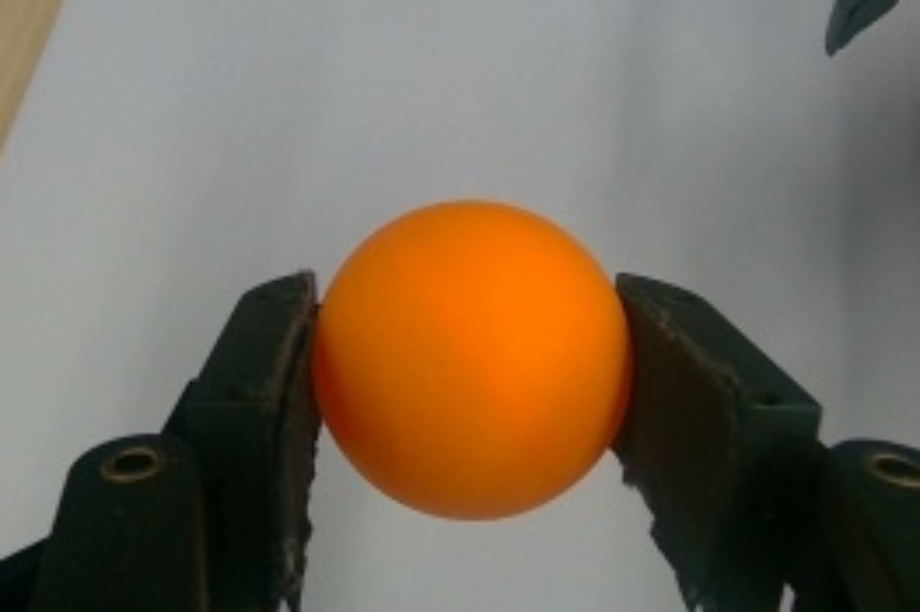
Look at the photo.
the orange ball grip opening: 1.3 in.
